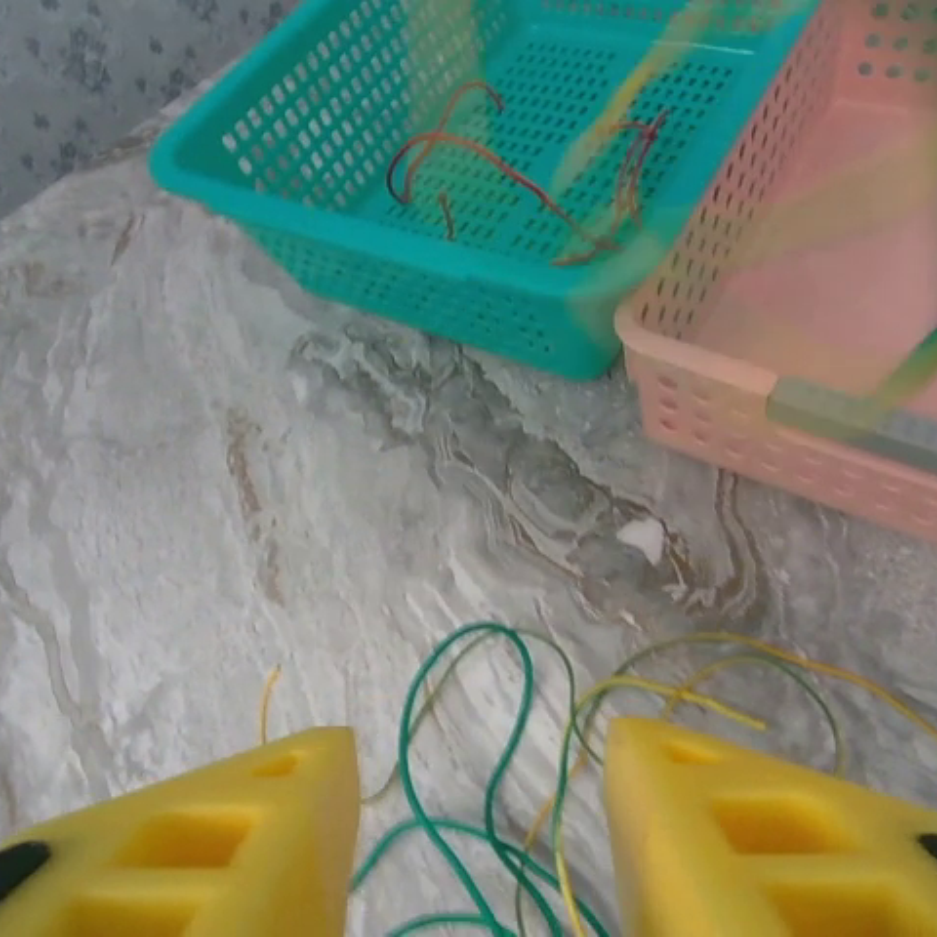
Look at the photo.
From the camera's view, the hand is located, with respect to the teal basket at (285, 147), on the right.
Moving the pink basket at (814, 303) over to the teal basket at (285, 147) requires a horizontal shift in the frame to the left.
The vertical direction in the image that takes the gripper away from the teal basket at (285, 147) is down.
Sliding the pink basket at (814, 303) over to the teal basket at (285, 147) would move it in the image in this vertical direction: up.
